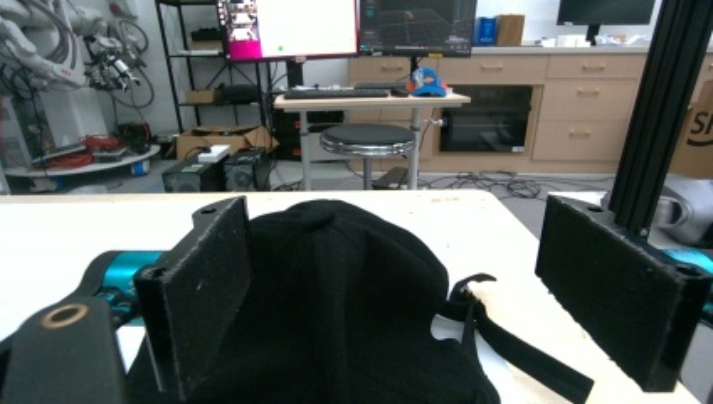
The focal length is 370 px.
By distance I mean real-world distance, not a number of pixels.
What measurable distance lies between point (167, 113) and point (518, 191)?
301.0 cm

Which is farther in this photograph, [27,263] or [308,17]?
[308,17]

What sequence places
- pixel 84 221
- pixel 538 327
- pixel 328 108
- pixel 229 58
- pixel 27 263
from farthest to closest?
pixel 229 58, pixel 328 108, pixel 84 221, pixel 27 263, pixel 538 327

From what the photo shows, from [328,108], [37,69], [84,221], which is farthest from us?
[37,69]

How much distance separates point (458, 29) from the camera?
68.29 inches

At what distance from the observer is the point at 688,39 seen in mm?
892

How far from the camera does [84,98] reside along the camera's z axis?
2.685 metres

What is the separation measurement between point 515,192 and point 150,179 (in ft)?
8.465

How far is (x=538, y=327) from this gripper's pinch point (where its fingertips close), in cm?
21.1

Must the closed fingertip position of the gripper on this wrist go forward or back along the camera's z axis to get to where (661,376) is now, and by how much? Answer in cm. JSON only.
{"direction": "back", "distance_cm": 4.6}

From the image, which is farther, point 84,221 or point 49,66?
point 49,66

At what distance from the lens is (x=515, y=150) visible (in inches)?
105.52

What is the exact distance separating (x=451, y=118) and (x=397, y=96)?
1.251 metres

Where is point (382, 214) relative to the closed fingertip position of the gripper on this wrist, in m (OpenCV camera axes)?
(0.022, 0.010, 0.334)

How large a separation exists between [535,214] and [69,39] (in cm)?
323.7

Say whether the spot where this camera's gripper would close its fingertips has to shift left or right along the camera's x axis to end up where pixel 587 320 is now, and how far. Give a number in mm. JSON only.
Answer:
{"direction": "right", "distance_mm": 44}

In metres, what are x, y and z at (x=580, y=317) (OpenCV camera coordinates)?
(0.053, 0.027, 0.086)

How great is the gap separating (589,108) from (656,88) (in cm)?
179.8

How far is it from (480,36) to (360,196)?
234.1 centimetres

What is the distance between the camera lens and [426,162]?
2781 millimetres

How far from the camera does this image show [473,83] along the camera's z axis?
252.4 cm

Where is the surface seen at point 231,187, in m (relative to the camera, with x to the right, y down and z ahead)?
(-0.614, -0.065, 1.784)

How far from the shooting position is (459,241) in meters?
0.393

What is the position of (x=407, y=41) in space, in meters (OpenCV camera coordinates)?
(0.248, -0.780, 1.781)

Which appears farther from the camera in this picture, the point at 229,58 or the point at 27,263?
the point at 229,58

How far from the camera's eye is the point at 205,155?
5.610 feet

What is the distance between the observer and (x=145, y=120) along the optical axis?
3.296m
